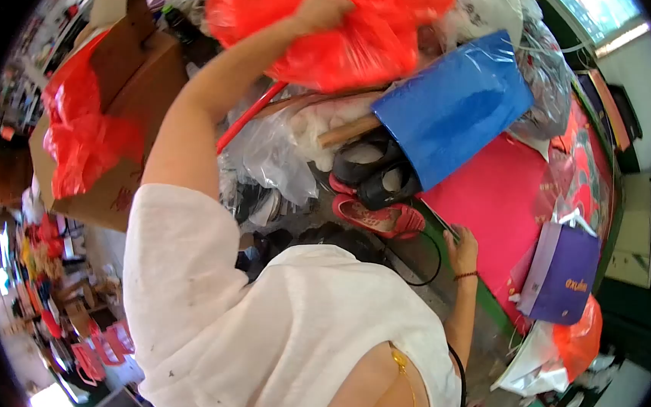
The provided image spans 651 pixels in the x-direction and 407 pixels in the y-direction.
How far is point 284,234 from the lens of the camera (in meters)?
1.09

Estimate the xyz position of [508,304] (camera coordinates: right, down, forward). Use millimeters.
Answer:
(655, 359, 593)

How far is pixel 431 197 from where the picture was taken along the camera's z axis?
61.7 cm

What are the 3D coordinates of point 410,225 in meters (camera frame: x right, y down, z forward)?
(0.203, 0.052, 0.535)

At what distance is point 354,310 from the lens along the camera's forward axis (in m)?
0.20

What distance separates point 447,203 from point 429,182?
0.17m

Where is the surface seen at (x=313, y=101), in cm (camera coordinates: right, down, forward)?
(-2.7, -22.8, 48.8)

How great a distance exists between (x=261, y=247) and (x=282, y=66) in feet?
2.64

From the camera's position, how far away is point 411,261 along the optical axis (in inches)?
22.07

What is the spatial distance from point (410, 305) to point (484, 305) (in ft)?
1.80

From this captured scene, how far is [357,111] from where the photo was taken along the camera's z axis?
1.575 feet

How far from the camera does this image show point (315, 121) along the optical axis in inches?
18.22

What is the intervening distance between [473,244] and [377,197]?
236mm

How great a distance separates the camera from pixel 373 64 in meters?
0.35

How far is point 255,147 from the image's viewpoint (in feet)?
1.69

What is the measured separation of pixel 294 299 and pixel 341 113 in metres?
0.41

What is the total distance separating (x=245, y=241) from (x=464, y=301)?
97.9 centimetres

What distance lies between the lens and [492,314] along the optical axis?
22.81 inches
